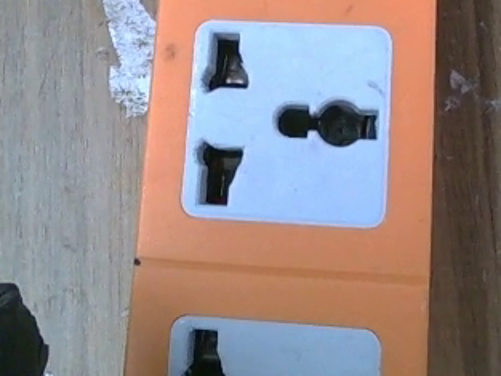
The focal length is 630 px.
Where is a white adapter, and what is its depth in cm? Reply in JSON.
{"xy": [290, 100], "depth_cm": 10.6}
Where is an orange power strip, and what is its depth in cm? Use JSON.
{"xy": [276, 367], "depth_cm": 9.8}
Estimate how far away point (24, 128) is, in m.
0.140
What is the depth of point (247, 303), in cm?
10.0
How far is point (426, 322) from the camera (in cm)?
9.8
